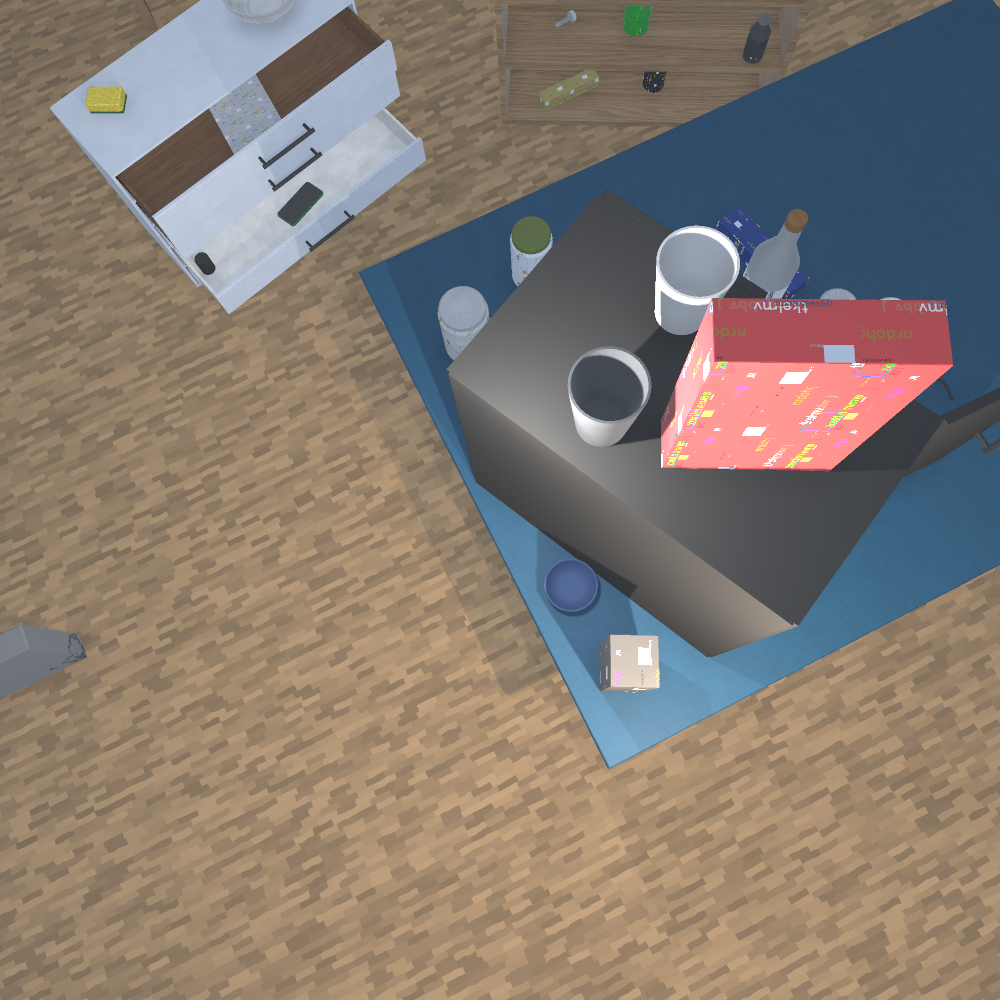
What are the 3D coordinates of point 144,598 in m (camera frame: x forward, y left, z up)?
(2.245, 0.973, -0.270)

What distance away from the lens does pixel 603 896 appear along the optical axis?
2002 millimetres

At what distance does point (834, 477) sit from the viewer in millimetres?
944

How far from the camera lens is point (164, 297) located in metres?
2.48

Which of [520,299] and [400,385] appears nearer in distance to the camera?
[520,299]

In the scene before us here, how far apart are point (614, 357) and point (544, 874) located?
1.56m

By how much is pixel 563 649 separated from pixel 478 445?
0.39 m

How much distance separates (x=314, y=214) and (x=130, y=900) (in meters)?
1.91

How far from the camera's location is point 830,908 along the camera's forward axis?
1974 mm

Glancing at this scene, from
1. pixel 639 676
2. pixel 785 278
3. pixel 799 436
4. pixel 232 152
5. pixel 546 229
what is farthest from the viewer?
pixel 232 152

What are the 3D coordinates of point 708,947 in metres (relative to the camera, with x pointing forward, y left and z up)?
(1.963, -0.499, -1.071)

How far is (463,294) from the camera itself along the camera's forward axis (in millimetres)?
1390

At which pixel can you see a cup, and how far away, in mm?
(607, 393), 962 mm

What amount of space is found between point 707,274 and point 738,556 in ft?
1.09

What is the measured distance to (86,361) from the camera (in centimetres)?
244.0

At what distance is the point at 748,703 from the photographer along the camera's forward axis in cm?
210.5

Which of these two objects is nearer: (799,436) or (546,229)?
(799,436)

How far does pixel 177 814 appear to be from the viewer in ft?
6.87
